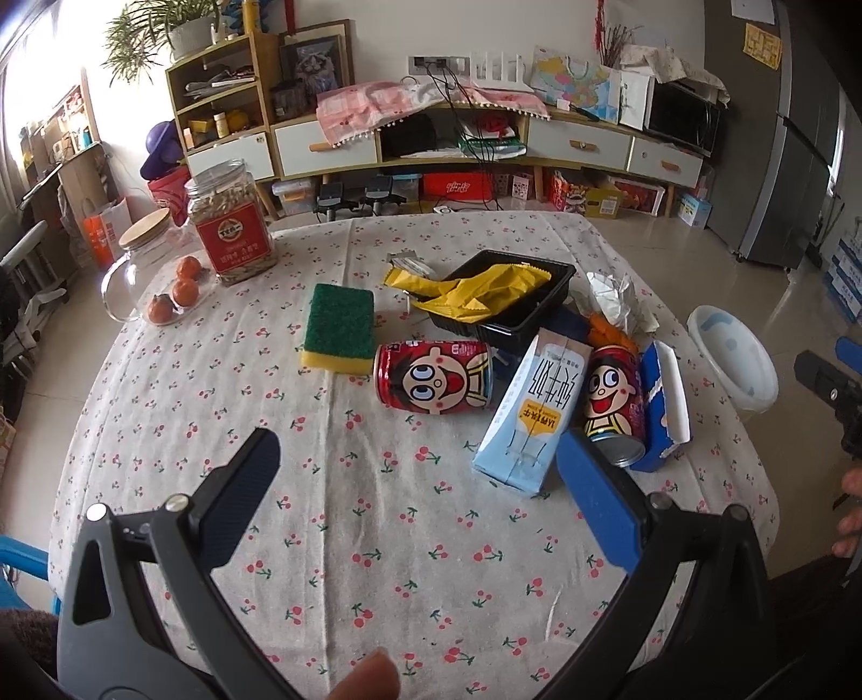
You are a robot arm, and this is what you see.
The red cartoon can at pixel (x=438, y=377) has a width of 54 mm.
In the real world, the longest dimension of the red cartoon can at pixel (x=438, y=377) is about 86 mm.
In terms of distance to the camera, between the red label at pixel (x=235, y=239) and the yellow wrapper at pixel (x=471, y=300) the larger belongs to the red label.
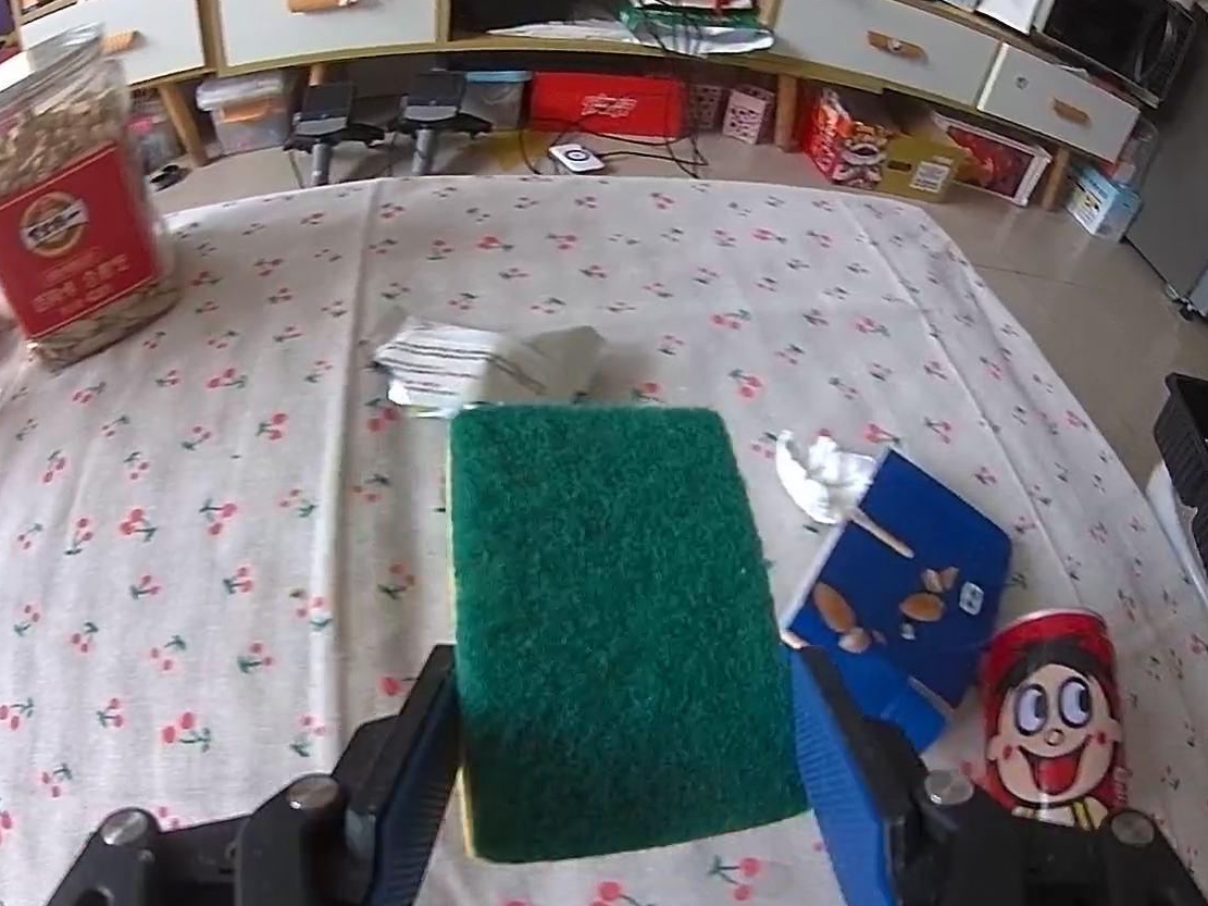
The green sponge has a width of 54 mm.
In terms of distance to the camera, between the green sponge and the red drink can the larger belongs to the red drink can.
